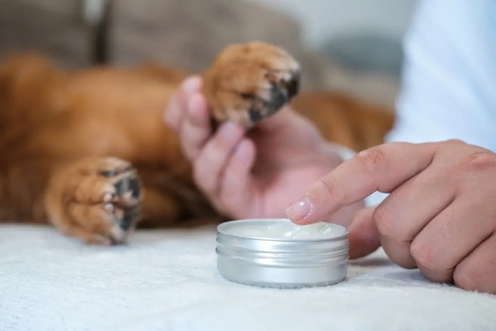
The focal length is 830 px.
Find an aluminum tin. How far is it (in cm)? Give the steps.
Position in the image: (281, 257)
Edge pixels: (216, 251), (347, 262)
Apparent size = sqrt((347 - 216)^2 + (262 - 251)^2) = 131 px
True size: about 6.5 cm
Depth = focal length * true size / apparent size = 830 * 6.5 / 131 = 41.2 cm
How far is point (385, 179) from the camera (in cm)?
42.9
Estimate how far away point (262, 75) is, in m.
0.529
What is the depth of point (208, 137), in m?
0.592
